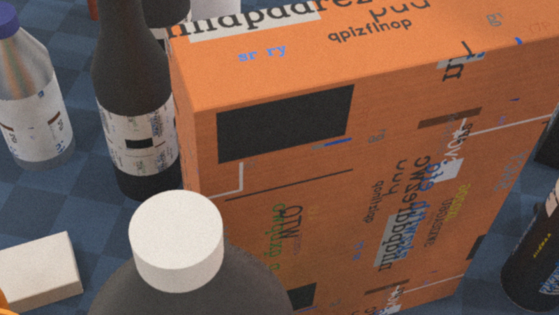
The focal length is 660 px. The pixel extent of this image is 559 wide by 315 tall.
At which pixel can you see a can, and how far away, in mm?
(554,245), 469 mm

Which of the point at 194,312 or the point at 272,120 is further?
the point at 272,120

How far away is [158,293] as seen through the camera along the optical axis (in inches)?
8.57

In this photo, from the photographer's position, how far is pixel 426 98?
32.0 centimetres

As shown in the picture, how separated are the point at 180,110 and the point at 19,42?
254 millimetres

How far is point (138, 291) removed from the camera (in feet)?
0.745

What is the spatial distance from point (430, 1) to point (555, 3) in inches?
2.51

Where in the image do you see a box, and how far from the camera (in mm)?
(35, 272), 519 mm

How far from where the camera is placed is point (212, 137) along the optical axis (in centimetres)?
29.1

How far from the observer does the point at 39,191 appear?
0.592 m

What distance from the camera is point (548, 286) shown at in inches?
19.76

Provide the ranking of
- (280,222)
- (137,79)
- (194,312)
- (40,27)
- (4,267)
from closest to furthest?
1. (194,312)
2. (280,222)
3. (137,79)
4. (4,267)
5. (40,27)

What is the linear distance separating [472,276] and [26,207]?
15.47 inches

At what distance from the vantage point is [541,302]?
1.712 ft

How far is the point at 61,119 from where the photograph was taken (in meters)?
0.581

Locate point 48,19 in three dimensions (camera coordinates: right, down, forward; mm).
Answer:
(-259, -154, 737)

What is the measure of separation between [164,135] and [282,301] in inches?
11.35

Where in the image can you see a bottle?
(22, 90)

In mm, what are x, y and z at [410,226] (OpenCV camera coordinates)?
(84, 45, 423)

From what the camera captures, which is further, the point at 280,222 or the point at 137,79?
the point at 137,79
